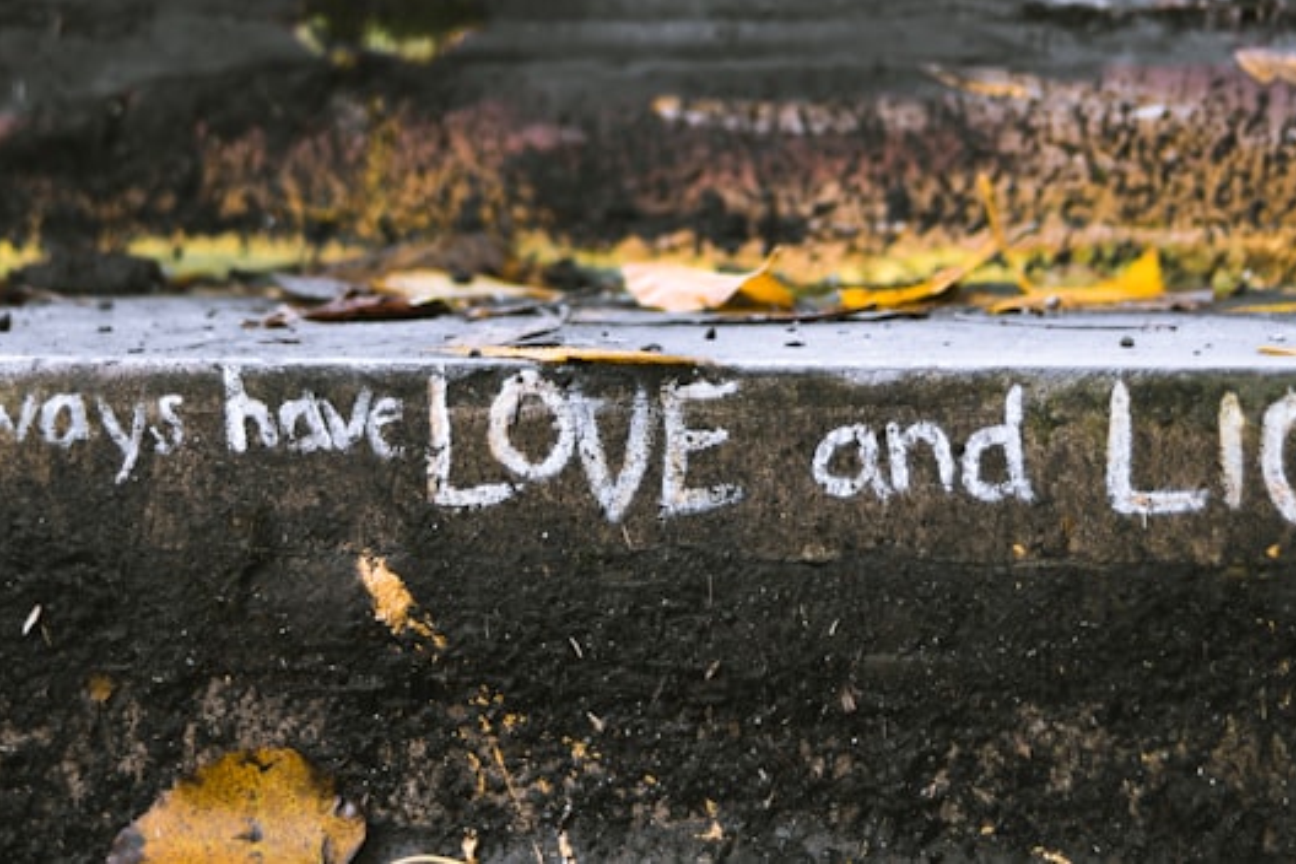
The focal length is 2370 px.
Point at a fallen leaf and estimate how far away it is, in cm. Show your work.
Position in the image: (585, 357)
Edge pixels: (465, 352), (710, 362)
Span in the image = √((710 − 465)² + (362 − 352)²) = 245 px
True span ≈ 7.8 cm
Depth = focal length × true span ÷ span in the image = 2370 × 7.8 ÷ 245 = 75.5 cm
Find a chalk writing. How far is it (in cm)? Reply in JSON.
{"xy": [666, 440], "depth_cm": 75.0}
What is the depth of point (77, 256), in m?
0.972
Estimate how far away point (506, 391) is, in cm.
75.5
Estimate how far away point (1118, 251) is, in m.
0.923
